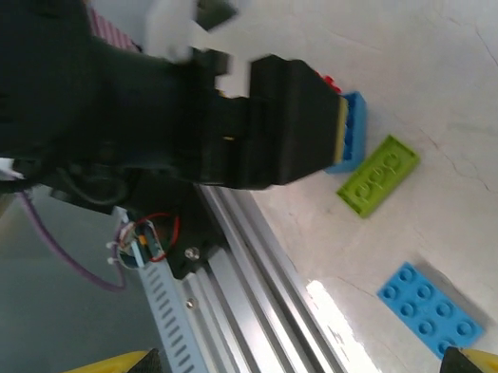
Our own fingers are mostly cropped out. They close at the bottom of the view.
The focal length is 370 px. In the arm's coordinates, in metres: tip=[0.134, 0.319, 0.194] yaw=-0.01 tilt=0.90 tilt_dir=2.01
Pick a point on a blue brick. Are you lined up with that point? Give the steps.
Blue brick: at (439, 323)
Spot straight below the gripper: (434, 360)
Offset right in the image: about 0.009 m
Offset up in the image: about 0.023 m
Image right, in the arm's axes = (cos(yaw), sin(yaw)) = (cos(-0.01), sin(-0.01)) = (1.000, -0.010)
Image up, in the arm's axes = (-sin(yaw), cos(yaw)) = (0.010, 1.000)
Move = offset right * image right + offset up * image up = 0.009 * (1.000, -0.010) + 0.023 * (0.010, 1.000) = (0.009, 0.023) m
New position = tip + move = (0.134, 0.319) + (0.009, 0.023) = (0.143, 0.342) m
Distance to move = sqrt(0.009^2 + 0.023^2) = 0.025 m
Lined up (within 0.02 m)? 0.025 >= 0.02, so no
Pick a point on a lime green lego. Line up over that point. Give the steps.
Lime green lego: at (391, 163)
Spot straight below the gripper: (434, 360)
Offset right in the image: about -0.013 m
Offset up in the image: about 0.145 m
Image right, in the arm's axes = (cos(yaw), sin(yaw)) = (cos(-0.01), sin(-0.01)) = (1.000, -0.010)
Image up, in the arm's axes = (-sin(yaw), cos(yaw)) = (0.010, 1.000)
Move = offset right * image right + offset up * image up = -0.013 * (1.000, -0.010) + 0.145 * (0.010, 1.000) = (-0.012, 0.145) m
New position = tip + move = (0.134, 0.319) + (-0.012, 0.145) = (0.122, 0.464) m
Distance to move = sqrt((-0.012)^2 + 0.145^2) = 0.145 m
Lined up before the move (within 0.02 m)? 0.145 >= 0.02, so no
